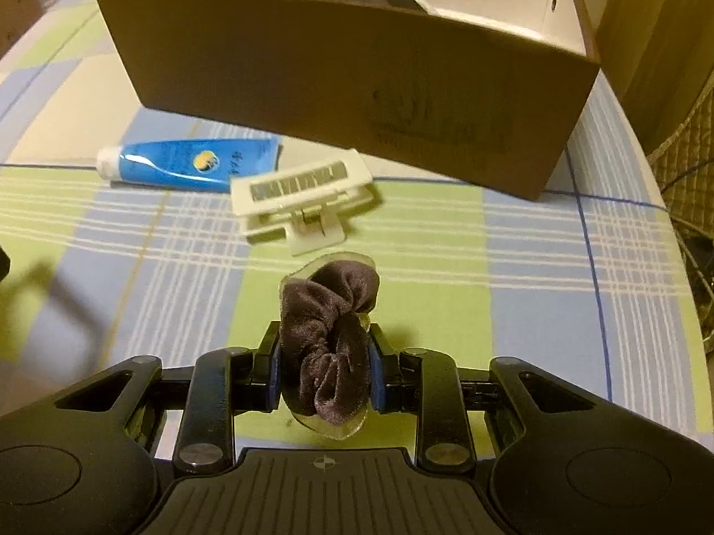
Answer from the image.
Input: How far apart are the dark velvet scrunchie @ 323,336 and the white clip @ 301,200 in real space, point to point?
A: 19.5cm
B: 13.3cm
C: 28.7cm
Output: B
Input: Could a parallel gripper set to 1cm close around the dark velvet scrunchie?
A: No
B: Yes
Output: A
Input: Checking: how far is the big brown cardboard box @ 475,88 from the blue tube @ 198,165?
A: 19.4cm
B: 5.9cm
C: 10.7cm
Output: A
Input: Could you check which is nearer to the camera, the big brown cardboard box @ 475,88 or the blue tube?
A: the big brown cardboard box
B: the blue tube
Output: A
